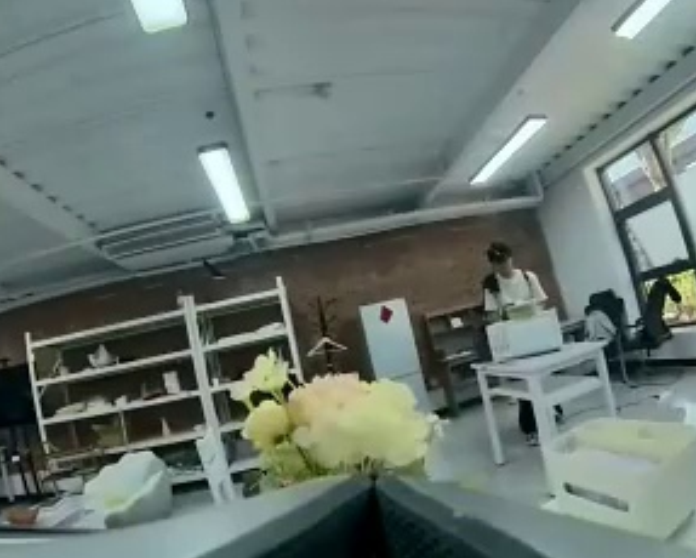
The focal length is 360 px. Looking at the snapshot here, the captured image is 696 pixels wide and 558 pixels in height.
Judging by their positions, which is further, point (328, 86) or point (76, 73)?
point (328, 86)

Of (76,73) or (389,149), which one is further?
(389,149)

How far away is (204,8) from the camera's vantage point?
1.54 meters

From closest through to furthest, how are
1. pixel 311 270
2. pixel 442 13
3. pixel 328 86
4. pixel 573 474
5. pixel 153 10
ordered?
pixel 573 474, pixel 153 10, pixel 442 13, pixel 328 86, pixel 311 270

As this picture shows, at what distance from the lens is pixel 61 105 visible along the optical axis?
1813mm

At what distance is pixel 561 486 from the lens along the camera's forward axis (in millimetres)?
456

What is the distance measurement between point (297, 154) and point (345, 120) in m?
0.56

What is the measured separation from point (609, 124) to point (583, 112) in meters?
0.43

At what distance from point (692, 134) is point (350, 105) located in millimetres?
3315

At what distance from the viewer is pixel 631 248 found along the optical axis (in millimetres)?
3555

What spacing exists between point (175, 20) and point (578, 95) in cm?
328.7

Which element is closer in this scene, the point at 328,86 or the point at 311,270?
the point at 328,86

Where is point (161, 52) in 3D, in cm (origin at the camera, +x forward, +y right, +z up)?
(171.9, -101.7, 122.6)

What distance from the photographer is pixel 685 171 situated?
276.4cm

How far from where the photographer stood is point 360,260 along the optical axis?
4.37m

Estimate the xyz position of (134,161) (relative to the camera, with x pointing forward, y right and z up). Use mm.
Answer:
(2596, -1653, 917)

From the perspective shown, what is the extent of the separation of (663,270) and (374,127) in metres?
3.39

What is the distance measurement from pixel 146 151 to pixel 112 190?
657mm

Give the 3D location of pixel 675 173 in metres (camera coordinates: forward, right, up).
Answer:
(2.882, 3.325, 1.140)

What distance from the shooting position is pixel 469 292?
173.24 inches

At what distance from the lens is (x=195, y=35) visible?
1683mm

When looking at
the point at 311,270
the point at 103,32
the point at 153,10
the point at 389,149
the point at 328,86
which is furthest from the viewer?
the point at 311,270

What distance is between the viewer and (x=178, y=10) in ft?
3.96
